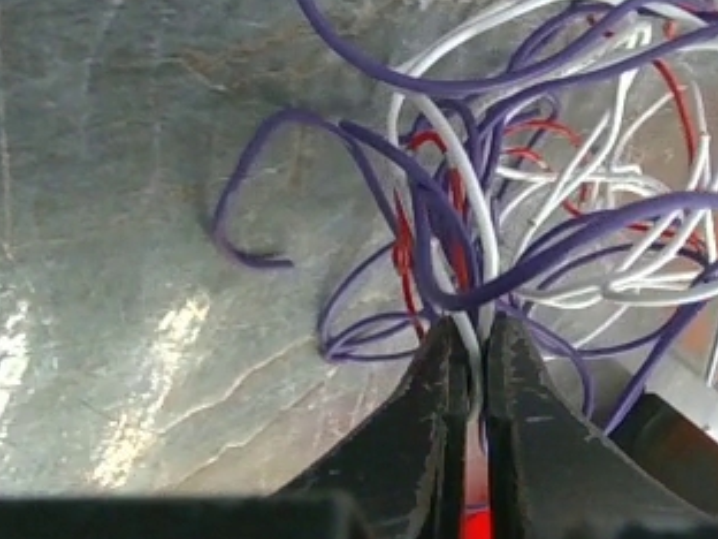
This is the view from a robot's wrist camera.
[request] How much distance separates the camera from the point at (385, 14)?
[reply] 14.6 centimeters
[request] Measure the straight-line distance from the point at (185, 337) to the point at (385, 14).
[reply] 6.6 centimeters
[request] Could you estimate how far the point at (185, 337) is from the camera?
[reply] 16.4 centimeters
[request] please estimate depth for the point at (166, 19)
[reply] 11.7 centimeters
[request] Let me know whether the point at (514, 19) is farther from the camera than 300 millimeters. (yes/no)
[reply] No
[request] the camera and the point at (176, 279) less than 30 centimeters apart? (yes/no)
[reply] Yes
